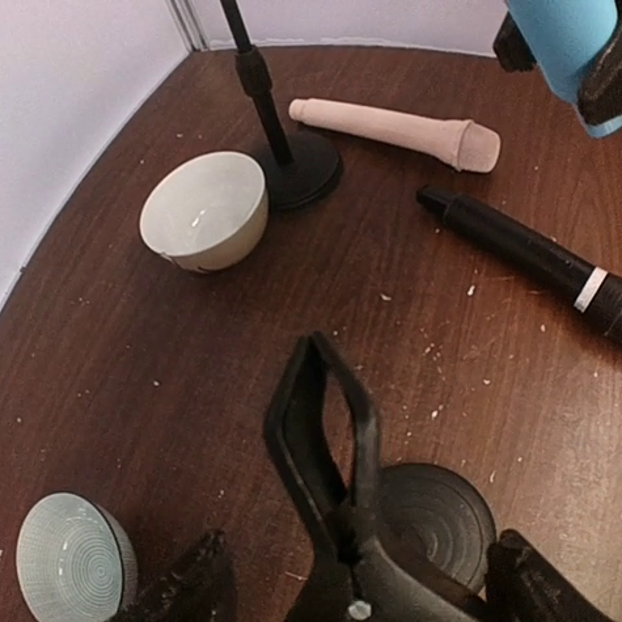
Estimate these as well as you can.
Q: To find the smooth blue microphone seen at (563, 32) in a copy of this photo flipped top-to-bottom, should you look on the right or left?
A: right
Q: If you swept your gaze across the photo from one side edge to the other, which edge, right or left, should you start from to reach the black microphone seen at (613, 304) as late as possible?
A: left
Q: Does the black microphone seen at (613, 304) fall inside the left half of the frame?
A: no
